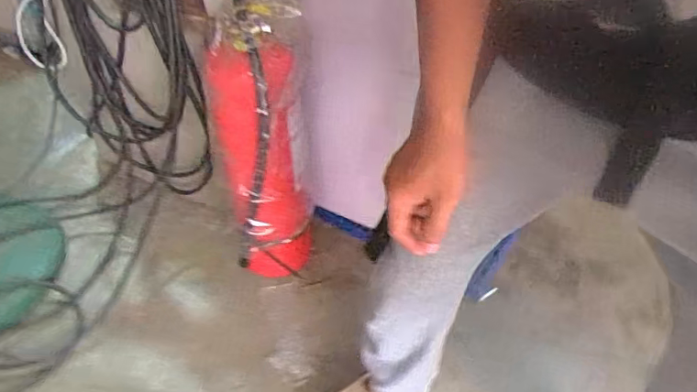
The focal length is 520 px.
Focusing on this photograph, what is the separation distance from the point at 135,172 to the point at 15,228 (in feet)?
0.947

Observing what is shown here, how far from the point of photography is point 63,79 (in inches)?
45.92

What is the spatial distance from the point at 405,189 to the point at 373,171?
68.6 centimetres

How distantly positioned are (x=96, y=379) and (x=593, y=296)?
3.566 feet

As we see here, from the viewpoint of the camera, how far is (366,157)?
1115 mm

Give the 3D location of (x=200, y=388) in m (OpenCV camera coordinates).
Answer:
(-0.288, 0.377, 1.059)

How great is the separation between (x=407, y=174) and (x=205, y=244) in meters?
0.921

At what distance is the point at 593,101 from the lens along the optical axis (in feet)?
1.498

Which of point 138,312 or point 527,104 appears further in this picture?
point 138,312

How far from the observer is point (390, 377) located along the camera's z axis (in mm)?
839

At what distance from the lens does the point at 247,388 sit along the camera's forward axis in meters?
1.068

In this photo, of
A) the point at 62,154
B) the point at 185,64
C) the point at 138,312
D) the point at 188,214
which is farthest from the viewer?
the point at 62,154

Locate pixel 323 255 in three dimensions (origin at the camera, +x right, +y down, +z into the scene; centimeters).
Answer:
(-5.6, 13.6, 121.0)

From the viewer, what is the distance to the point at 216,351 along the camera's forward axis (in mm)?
1118

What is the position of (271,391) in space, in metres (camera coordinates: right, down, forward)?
(-0.153, 0.391, 1.071)

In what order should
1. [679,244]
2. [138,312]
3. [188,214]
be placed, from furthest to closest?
[188,214] → [138,312] → [679,244]

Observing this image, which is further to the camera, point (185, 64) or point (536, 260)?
point (536, 260)

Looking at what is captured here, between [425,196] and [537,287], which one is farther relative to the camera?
[537,287]

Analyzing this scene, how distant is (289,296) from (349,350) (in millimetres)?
180

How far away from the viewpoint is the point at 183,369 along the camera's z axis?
1.082 meters

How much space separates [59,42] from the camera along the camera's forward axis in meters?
1.184

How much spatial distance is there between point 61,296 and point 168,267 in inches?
8.51

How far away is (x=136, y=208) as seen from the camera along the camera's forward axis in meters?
1.237
